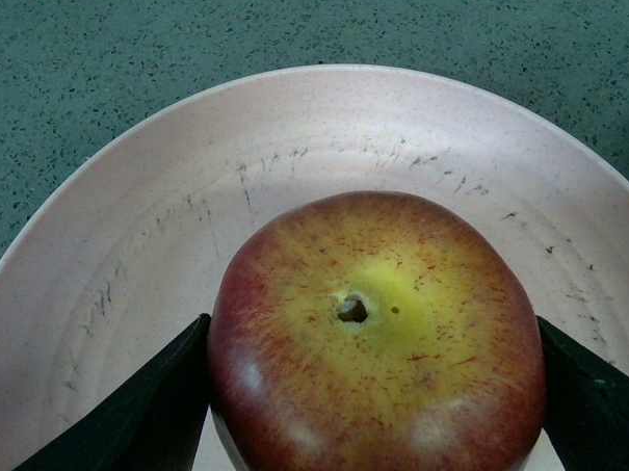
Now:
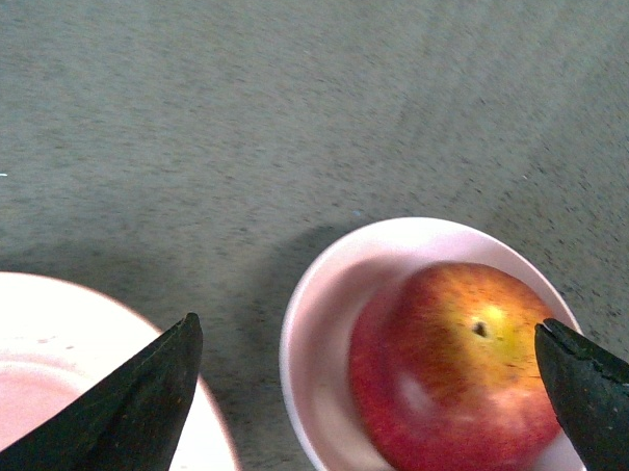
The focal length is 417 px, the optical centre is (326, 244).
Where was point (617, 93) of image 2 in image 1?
out of view
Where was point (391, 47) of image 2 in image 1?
out of view
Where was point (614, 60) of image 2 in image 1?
out of view
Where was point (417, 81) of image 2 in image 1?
out of view
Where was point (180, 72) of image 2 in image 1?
out of view
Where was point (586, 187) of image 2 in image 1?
out of view
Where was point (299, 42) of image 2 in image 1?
out of view
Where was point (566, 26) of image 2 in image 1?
out of view
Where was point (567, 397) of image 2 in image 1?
on the gripper
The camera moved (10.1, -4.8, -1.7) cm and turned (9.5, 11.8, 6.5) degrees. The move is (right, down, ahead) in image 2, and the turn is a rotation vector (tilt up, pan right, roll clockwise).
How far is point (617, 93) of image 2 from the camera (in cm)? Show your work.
Match in image 1: out of view, so can't triangulate
Estimated depth ≈ 34.2 cm
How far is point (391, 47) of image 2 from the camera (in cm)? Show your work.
Match in image 1: out of view, so can't triangulate
Estimated depth ≈ 34.0 cm
